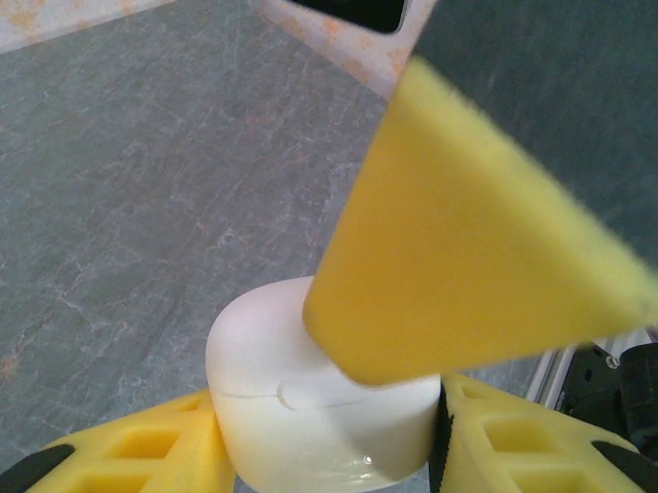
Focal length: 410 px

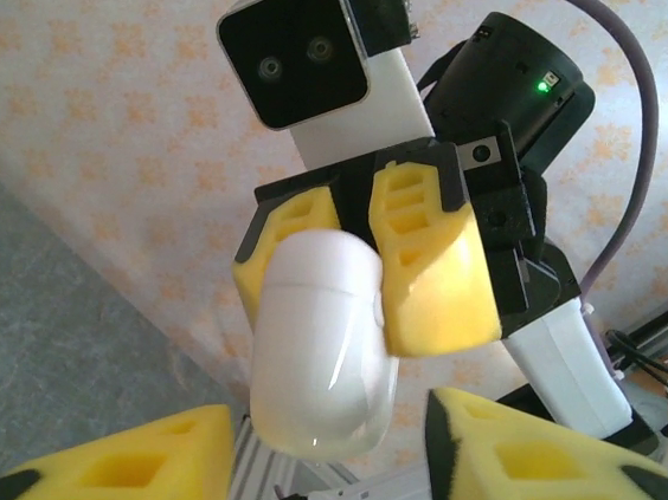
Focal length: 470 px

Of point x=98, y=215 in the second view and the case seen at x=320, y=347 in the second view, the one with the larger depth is point x=98, y=215 in the second view.
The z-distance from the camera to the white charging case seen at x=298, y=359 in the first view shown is 69 mm.
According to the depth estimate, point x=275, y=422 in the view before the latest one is 68 mm from the camera.
